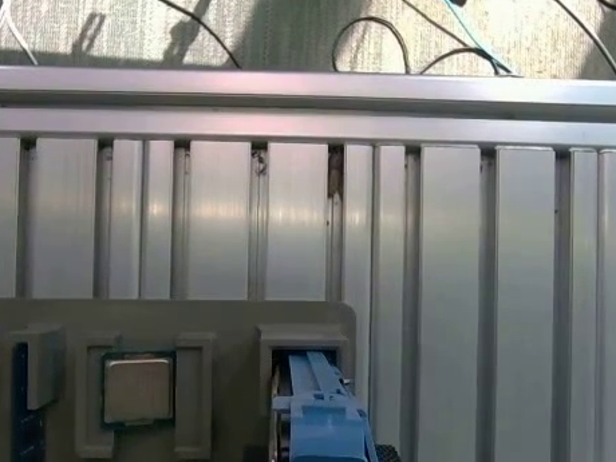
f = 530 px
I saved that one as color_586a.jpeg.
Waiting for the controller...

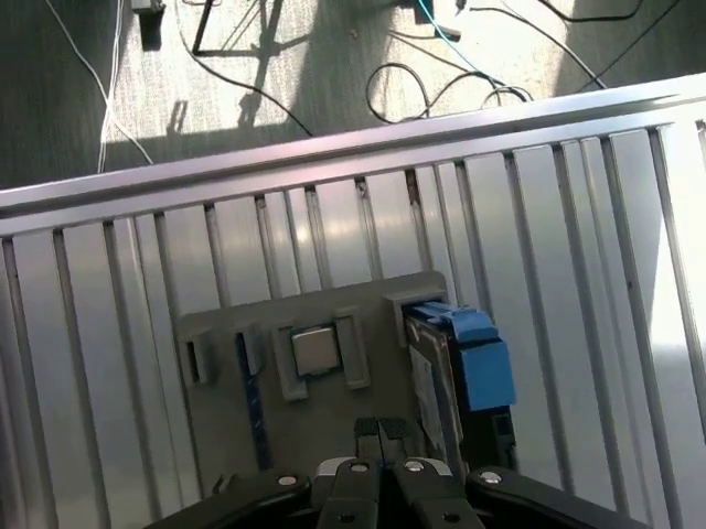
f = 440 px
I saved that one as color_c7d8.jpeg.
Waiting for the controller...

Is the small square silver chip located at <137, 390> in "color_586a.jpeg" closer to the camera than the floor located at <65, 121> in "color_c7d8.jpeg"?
Yes
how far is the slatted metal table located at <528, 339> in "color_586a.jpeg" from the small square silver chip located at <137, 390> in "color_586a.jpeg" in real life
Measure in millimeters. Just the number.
201
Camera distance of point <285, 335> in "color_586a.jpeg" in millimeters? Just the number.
237
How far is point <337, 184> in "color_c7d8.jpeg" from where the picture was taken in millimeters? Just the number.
344
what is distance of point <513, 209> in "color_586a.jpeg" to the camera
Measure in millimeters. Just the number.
286
